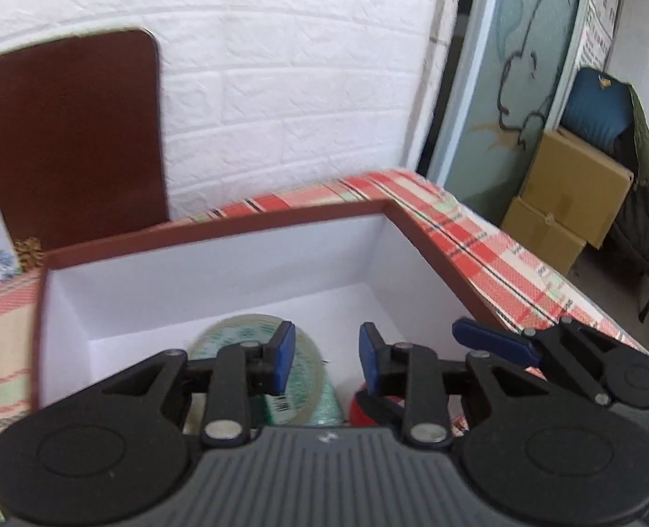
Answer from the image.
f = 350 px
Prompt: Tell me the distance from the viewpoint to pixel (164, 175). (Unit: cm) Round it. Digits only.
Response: 35

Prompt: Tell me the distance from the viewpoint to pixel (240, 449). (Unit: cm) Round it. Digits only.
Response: 6

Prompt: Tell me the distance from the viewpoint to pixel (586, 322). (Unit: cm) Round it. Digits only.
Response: 34

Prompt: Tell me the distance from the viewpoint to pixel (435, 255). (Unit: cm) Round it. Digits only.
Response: 25

